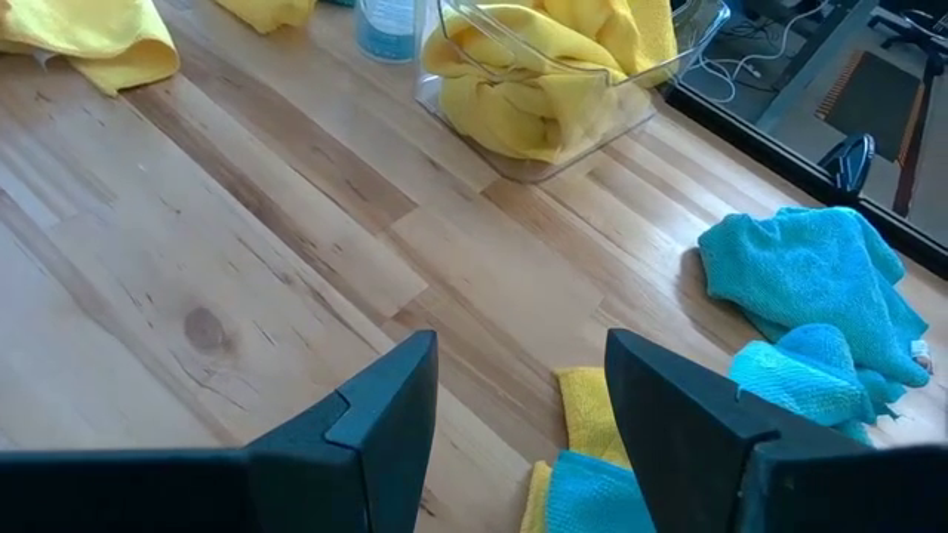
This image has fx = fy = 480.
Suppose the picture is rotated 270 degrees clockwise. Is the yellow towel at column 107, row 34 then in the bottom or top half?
bottom
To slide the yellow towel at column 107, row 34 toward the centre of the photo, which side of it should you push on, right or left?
left
